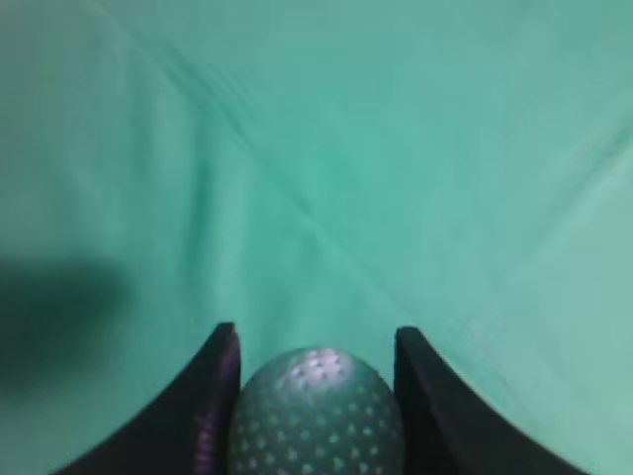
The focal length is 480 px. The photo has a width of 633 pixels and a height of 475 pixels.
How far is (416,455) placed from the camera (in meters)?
0.091

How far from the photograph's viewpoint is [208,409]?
0.079m

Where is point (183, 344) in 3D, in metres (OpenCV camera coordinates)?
(-0.073, 0.068, 0.265)

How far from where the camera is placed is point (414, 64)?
0.280m

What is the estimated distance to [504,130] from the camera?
274 millimetres

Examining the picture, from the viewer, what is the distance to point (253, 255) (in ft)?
0.884

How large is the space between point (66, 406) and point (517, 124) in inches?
11.46

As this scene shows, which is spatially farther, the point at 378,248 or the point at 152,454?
the point at 378,248

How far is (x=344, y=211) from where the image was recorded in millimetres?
271

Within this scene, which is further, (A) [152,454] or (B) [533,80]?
(B) [533,80]

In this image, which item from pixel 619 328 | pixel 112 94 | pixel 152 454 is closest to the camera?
pixel 152 454

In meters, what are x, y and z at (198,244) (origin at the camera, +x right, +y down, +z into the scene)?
(-0.067, 0.014, 0.271)

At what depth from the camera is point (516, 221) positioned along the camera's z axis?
0.880 ft

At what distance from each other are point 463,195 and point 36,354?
0.819 feet

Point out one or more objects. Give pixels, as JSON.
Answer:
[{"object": "ball", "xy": [319, 416]}]

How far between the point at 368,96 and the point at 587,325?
172mm

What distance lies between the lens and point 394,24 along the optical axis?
11.15 inches

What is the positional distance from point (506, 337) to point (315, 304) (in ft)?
0.342
